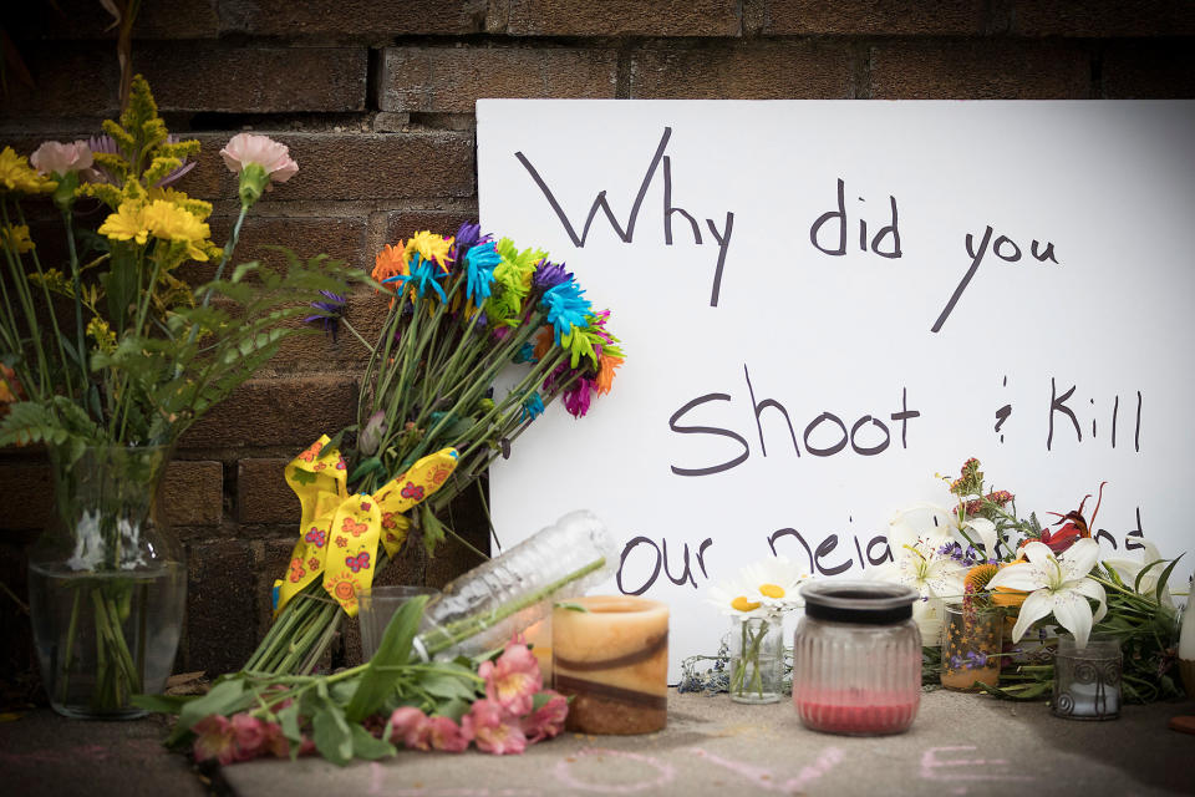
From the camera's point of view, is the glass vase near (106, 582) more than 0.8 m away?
yep
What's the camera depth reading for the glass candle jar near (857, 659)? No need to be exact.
1.2 m
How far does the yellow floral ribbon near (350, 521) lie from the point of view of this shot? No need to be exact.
1.3 m
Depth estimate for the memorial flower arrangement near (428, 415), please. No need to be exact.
1.3 m
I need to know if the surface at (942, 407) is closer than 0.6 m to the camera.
nope
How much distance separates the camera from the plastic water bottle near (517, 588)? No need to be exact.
1.3 m
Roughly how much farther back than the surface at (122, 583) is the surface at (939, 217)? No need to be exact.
0.2 m
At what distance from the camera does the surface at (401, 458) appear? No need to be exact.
1.3 m
